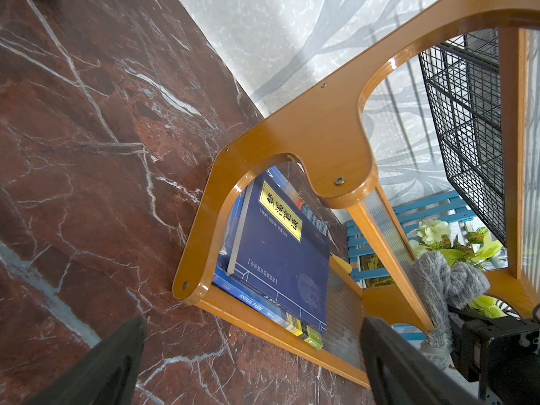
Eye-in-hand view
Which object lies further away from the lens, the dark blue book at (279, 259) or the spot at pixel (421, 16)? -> dark blue book at (279, 259)
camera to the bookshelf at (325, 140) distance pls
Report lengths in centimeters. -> 17.4
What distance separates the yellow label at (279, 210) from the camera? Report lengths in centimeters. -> 28.9
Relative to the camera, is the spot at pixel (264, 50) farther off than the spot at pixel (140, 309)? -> yes
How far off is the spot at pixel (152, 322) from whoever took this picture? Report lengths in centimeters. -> 17.0
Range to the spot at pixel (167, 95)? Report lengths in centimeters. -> 26.1
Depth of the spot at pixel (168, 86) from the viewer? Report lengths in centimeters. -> 26.8
